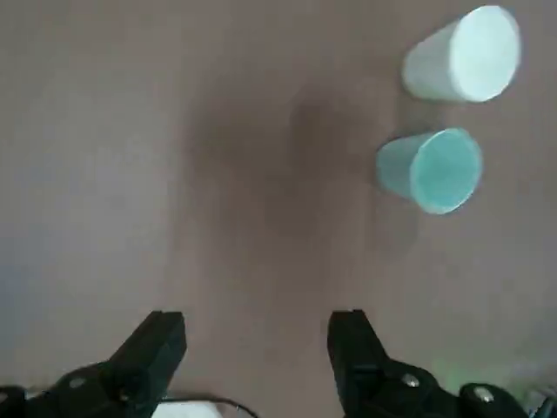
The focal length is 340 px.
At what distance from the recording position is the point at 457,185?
32.9 cm

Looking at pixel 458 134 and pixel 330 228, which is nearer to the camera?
pixel 458 134

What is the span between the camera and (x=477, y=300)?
0.471m

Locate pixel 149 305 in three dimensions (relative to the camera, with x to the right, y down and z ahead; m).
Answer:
(-0.133, 0.093, 0.338)

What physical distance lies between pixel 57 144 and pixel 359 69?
29.8 centimetres

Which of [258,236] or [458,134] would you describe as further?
[258,236]

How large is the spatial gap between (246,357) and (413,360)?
238mm

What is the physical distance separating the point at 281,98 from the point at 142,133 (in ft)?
0.448

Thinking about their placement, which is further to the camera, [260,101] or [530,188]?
[530,188]

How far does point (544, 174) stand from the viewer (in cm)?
46.0

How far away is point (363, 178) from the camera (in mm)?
379

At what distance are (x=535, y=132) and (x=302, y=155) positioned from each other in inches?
12.96

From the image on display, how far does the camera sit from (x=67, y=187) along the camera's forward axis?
0.296 meters

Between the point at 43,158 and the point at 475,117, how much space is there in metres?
0.463

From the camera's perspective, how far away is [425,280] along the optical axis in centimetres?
43.6

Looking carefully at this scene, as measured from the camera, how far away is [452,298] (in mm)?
456

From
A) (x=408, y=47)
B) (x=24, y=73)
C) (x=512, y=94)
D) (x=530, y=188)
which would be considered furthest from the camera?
(x=530, y=188)

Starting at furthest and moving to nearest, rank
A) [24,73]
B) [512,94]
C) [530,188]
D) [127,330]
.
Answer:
[530,188]
[512,94]
[127,330]
[24,73]

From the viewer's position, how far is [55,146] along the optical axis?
28.6cm

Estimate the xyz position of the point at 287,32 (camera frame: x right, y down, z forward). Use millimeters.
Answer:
(6, -174, 324)

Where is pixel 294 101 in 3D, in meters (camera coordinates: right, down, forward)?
(0.014, -0.112, 0.339)

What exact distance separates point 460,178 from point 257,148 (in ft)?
0.667

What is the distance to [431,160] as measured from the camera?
0.347 metres
